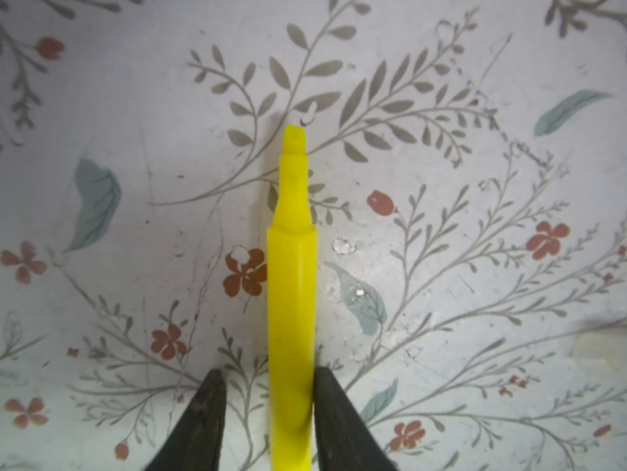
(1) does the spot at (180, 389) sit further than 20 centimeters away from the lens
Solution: no
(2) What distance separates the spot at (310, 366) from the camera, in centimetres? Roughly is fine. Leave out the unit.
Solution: 9
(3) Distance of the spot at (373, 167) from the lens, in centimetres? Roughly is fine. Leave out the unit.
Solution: 9
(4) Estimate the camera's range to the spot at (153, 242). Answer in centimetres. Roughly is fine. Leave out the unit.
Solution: 8
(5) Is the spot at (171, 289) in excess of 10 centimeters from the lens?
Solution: no
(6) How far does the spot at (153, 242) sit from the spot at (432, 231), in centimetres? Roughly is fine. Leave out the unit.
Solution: 9
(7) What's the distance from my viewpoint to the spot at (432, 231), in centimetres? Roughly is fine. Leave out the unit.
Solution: 10
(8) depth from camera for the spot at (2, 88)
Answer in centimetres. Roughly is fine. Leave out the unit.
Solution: 6
